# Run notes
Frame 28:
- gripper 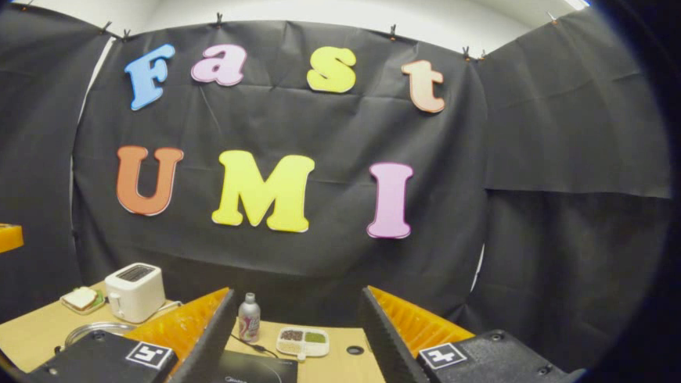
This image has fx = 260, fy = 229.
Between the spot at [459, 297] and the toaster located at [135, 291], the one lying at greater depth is the spot at [459, 297].
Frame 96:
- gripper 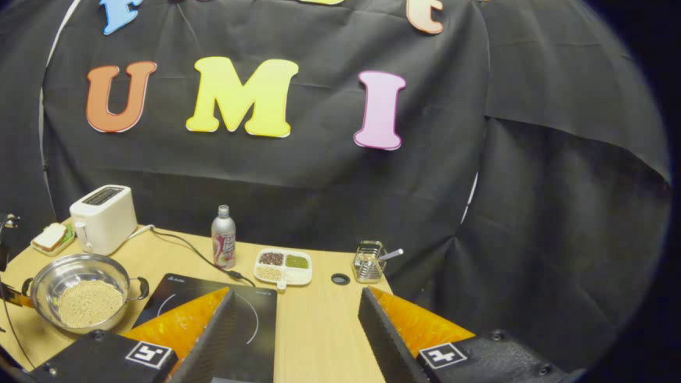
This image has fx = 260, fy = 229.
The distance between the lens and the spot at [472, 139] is thirty-five inches.
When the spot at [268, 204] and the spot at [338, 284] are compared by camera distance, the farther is the spot at [268, 204].
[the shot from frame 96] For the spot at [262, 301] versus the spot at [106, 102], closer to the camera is the spot at [262, 301].
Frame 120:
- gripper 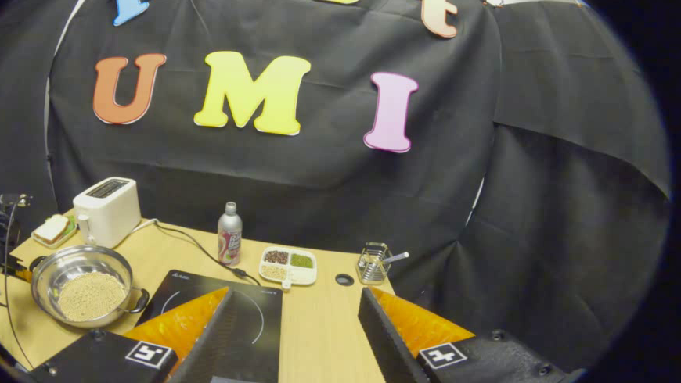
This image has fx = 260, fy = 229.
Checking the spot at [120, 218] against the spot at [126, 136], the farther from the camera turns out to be the spot at [126, 136].
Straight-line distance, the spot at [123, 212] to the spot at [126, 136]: thirteen inches.
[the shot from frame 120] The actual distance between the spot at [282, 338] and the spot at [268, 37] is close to thirty-eight inches.
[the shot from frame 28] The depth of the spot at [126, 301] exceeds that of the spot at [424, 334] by fifteen inches.
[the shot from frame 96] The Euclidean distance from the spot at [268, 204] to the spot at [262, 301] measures seventeen inches.
